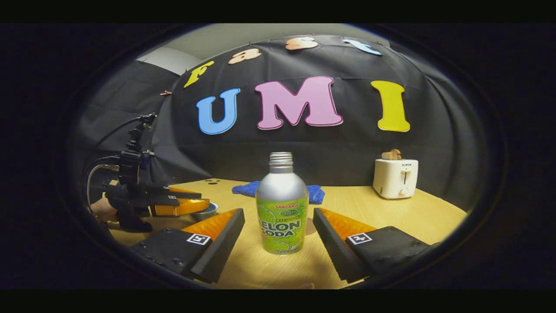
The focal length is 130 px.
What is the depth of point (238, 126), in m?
0.658
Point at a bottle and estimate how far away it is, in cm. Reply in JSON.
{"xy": [282, 191], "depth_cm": 15.3}
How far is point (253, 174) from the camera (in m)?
0.707
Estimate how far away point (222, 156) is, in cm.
73.3
